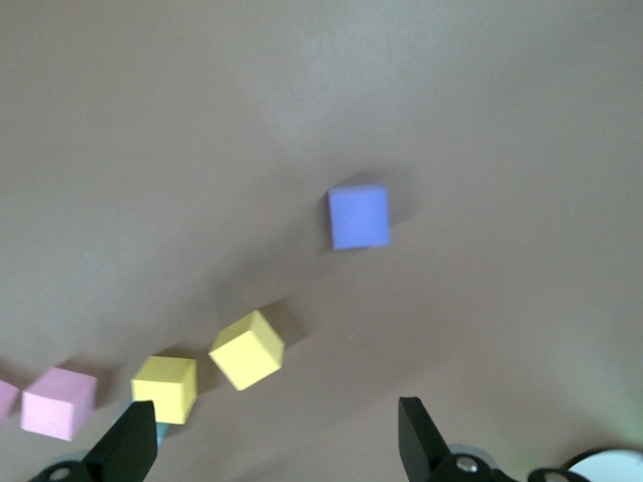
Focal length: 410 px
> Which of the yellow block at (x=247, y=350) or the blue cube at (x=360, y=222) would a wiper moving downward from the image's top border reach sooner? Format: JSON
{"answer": "the blue cube"}
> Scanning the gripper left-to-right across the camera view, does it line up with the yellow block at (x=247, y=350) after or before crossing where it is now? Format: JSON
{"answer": "before"}
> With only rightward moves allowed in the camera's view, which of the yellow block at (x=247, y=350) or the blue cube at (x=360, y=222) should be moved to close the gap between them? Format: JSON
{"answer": "the yellow block"}
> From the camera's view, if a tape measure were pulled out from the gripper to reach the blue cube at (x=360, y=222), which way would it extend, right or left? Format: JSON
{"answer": "right"}
